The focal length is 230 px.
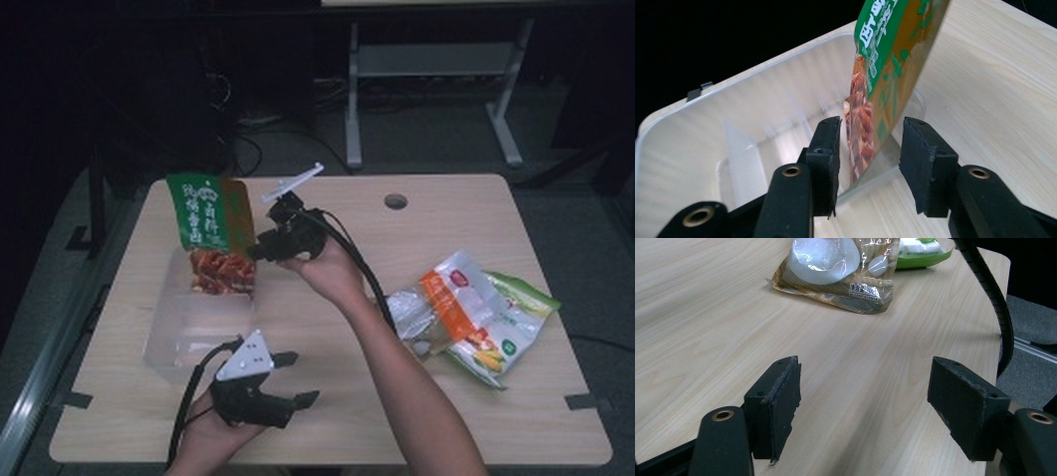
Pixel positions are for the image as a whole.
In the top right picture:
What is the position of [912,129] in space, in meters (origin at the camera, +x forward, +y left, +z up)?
(0.090, -0.027, -0.004)

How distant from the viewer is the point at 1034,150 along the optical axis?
22.5 cm

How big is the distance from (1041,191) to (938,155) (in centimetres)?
20.9

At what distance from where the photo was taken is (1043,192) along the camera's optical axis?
204 millimetres

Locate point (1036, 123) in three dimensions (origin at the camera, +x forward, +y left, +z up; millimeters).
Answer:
(239, -207, -5)

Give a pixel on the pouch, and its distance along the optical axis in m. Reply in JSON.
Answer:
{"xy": [864, 132], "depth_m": 0.172}

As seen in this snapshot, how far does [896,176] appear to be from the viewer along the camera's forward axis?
238 mm

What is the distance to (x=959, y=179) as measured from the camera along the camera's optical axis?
0.223 feet

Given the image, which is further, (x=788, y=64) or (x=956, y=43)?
(x=956, y=43)

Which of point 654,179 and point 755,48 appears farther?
point 755,48

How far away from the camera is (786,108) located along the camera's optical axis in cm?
27.6

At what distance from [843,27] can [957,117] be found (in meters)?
0.251

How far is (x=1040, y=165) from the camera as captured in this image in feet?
0.710

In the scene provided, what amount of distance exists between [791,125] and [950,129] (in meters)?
0.196

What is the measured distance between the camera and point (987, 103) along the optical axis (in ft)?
0.864

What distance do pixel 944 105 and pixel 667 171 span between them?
0.997ft

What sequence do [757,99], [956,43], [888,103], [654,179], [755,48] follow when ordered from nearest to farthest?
[888,103]
[654,179]
[757,99]
[956,43]
[755,48]

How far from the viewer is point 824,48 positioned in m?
0.242
